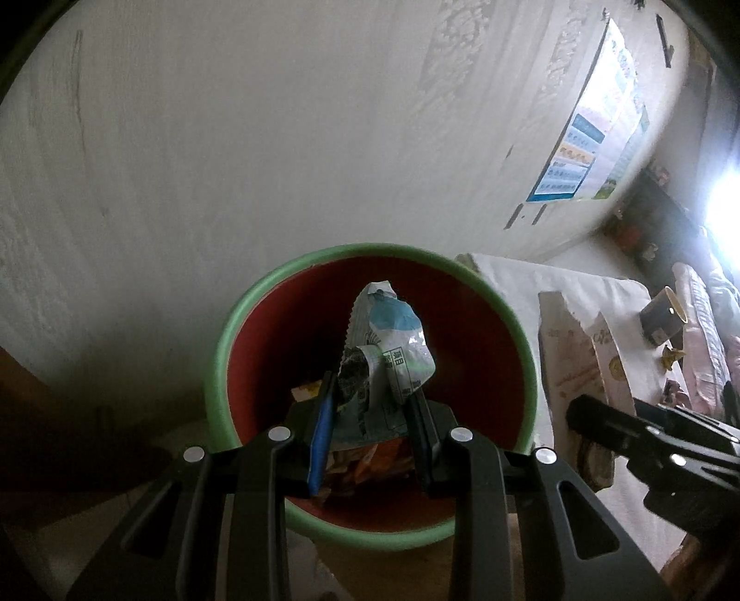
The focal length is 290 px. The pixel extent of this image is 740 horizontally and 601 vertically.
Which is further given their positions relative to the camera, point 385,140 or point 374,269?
point 385,140

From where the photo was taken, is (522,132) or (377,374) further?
(522,132)

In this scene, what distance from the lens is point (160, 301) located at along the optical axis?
28.0cm

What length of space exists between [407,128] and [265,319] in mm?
268

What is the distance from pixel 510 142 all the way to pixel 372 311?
1.572 ft

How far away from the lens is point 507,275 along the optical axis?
0.310 metres

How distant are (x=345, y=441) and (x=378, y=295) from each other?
0.062m

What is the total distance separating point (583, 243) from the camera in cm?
143.1

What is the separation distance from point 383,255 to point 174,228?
0.216 m

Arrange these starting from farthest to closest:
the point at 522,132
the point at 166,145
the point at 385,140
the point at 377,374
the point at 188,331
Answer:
1. the point at 522,132
2. the point at 188,331
3. the point at 385,140
4. the point at 166,145
5. the point at 377,374

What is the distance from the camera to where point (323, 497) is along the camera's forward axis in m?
0.227

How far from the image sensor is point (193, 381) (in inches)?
17.14

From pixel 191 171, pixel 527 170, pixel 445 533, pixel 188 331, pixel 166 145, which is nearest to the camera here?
pixel 445 533

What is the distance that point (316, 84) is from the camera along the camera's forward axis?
195 mm

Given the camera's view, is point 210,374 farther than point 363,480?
No

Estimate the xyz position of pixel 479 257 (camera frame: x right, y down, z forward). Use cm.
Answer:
(13.0, -6.5, 31.6)

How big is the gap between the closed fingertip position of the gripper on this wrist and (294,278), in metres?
0.133

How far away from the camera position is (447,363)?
11.10 inches

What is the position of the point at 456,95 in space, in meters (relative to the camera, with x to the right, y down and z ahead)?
(0.109, -0.275, 0.270)

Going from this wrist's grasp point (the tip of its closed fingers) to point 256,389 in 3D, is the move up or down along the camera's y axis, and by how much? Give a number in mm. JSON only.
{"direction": "down", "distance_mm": 31}

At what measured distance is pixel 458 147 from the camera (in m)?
0.352

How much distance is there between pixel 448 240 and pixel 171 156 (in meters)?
0.503

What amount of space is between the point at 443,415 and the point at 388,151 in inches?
12.40

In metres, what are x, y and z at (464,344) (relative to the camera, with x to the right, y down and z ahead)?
(0.091, 0.031, 0.262)

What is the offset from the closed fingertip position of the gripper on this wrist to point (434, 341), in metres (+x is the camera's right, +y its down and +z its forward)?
(0.066, -0.004, 0.157)

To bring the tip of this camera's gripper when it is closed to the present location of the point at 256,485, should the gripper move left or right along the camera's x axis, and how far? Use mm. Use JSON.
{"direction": "left", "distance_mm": 27}

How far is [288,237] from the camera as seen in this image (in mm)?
334
